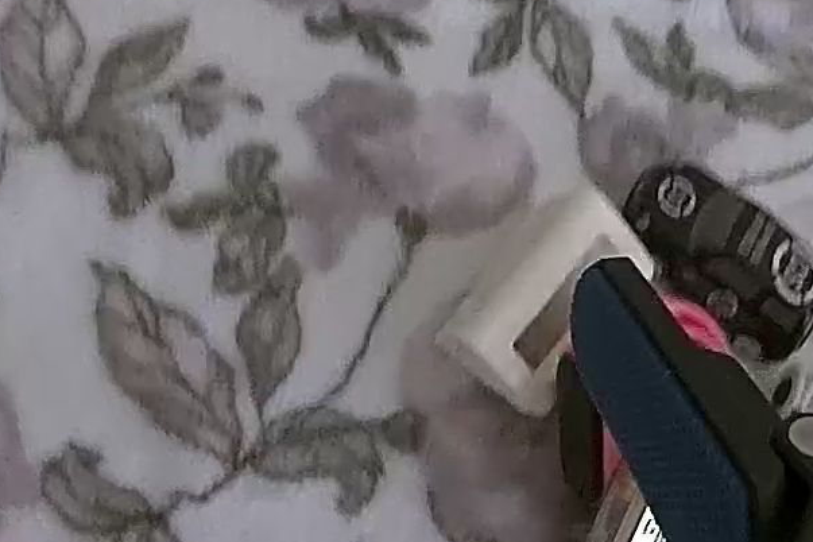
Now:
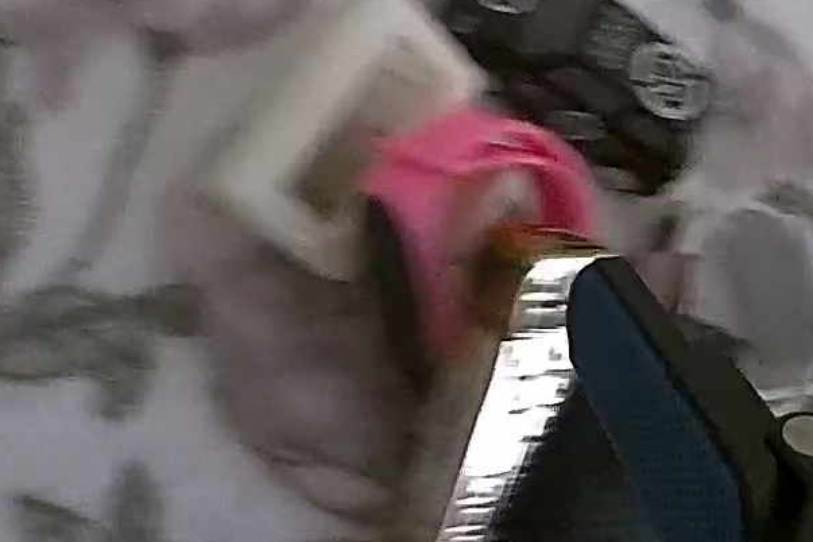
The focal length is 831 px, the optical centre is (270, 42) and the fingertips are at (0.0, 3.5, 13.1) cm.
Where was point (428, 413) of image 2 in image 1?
[594, 523]
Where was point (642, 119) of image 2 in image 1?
[773, 302]
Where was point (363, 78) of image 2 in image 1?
[575, 266]
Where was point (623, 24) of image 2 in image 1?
[763, 225]
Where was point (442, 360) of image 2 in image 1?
[610, 480]
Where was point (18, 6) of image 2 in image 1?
[300, 184]
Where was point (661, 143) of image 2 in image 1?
[787, 323]
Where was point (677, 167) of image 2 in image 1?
[799, 341]
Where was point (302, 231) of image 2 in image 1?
[512, 377]
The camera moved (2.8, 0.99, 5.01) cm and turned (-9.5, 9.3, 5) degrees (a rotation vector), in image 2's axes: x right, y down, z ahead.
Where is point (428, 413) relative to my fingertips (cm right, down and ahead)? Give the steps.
Same point in image 1: (594, 523)
Lens distortion: too large to triangulate
Estimated depth ≈ 15.5 cm
Right of the camera ≈ 3.2 cm
Down from the camera ≈ 7.5 cm
From the fingertips = (right, down, depth) - fingertips = (3.2, 7.5, 15.5) - (0.0, 3.5, 13.1) = (3.2, 4.0, 2.4) cm
Between the fingers? no
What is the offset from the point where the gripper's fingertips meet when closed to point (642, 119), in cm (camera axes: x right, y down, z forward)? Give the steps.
Same point in image 1: (773, 302)
Lens distortion: too large to triangulate
Estimated depth ≈ 17.2 cm
Right of the camera ≈ 8.3 cm
Down from the camera ≈ 1.7 cm
From the fingertips = (right, down, depth) - fingertips = (8.3, 1.7, 17.2) - (0.0, 3.5, 13.1) = (8.3, -1.8, 4.1) cm
Between the fingers? no
